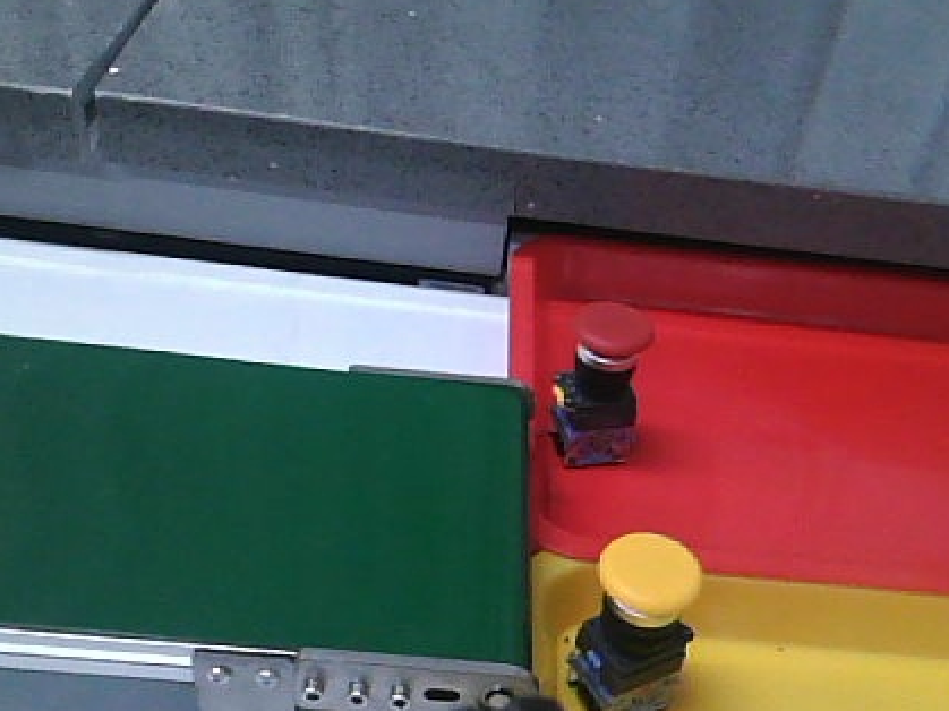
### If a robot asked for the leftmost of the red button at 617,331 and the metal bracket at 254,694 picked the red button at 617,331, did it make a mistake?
Yes.

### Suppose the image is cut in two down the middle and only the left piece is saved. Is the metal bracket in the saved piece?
Yes.

